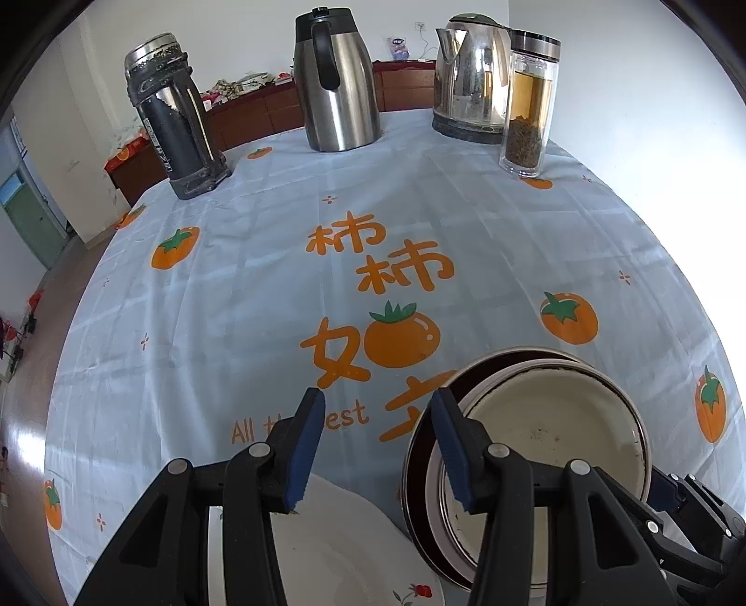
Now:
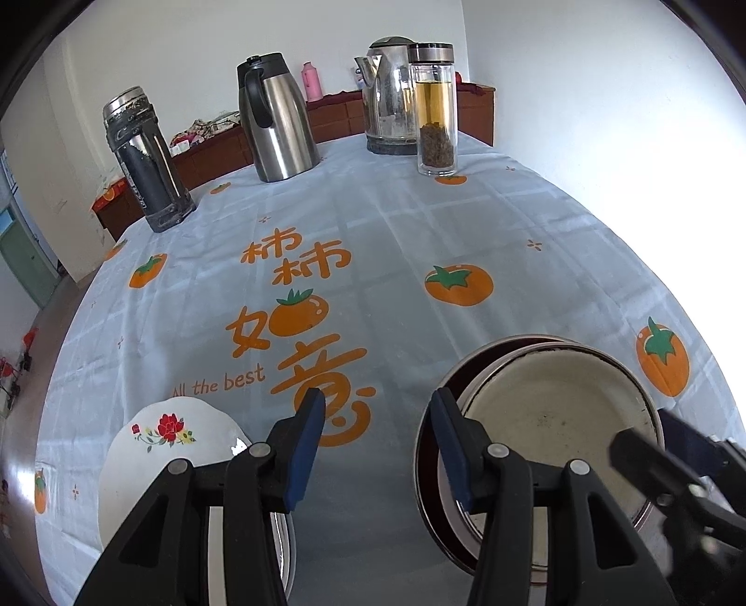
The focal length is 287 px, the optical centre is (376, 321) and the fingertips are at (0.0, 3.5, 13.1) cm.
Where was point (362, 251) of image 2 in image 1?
[466, 261]
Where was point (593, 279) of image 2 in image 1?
[669, 322]
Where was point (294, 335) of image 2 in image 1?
[404, 368]
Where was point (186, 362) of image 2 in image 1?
[246, 386]
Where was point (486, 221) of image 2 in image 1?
[582, 243]
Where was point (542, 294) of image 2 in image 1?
[635, 337]
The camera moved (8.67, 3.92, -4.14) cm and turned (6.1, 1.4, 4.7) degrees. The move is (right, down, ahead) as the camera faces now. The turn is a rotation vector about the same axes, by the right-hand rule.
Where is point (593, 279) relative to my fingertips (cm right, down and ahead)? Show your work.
In image 1: (669, 322)
Lens distortion: too large to triangulate
Depth by eye ≈ 23.3 cm
Right of the camera ≈ 22.6 cm
Down from the camera ≈ -4.3 cm
Offset = (right, down, depth) - fingertips = (22.6, -4.3, 23.3) - (0.0, 3.5, 13.1) = (22.6, -7.8, 10.2) cm
Between the fingers? no
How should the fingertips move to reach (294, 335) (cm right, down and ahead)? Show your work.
In image 1: (404, 368)
Lens distortion: small
Corrected for the turn = (404, 368) rotated by (-6.1, -1.4, -4.7) degrees = (403, 398)
Parallax in x = 403 - 294 = 109 px
Pixels from centre = 403 - 376 = 27 px
Depth = (focal length · move right - pixels from centre · move ahead) / parallax = (287 · 8.67 - 27 · (-4.14)) / 109 = (2488.29 - (-111.78)) / 109 = 2600.07 / 109 = 23.9 cm
Right of the camera ≈ -7.0 cm
Down from the camera ≈ 1.3 cm
Offset = (right, down, depth) - fingertips = (-7.0, 1.3, 23.9) - (0.0, 3.5, 13.1) = (-7.0, -2.2, 10.8) cm
Between the fingers? no
